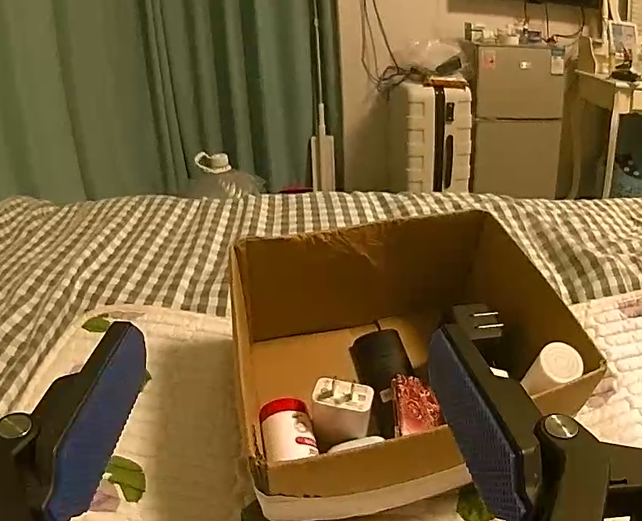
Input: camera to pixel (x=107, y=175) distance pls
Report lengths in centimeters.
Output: approx. 173.1 cm
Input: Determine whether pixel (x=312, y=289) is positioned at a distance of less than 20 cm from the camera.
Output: no
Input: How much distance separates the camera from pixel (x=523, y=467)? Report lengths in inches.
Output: approx. 3.0 in
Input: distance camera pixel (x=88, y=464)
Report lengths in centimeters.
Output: approx. 8.1 cm
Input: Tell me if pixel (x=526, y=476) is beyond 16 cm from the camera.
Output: no
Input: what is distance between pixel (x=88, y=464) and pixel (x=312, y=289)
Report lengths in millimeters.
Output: approx. 326 mm
